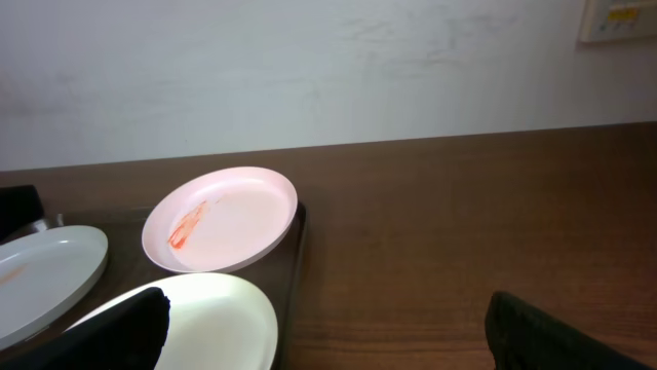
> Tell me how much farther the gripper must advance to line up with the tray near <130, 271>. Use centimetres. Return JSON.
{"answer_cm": 22.7}
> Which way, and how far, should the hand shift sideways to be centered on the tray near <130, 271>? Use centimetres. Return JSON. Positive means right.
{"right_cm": -22.3}
